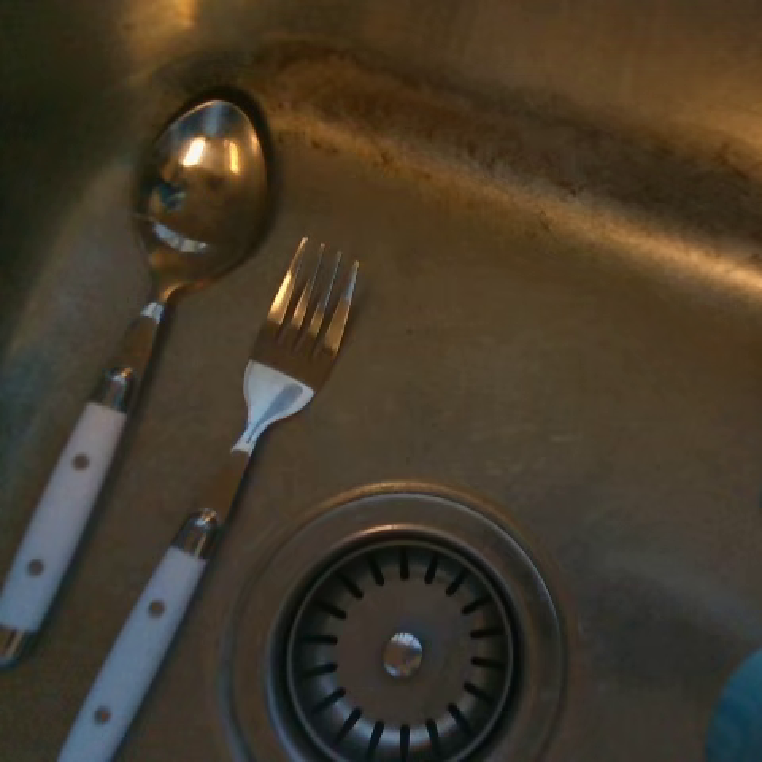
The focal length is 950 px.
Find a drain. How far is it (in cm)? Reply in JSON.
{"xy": [400, 648], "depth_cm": 34.0}
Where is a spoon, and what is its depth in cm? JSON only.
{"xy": [135, 340], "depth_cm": 35.1}
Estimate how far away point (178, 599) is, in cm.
33.5
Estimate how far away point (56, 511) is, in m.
0.336
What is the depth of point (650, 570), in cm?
34.0
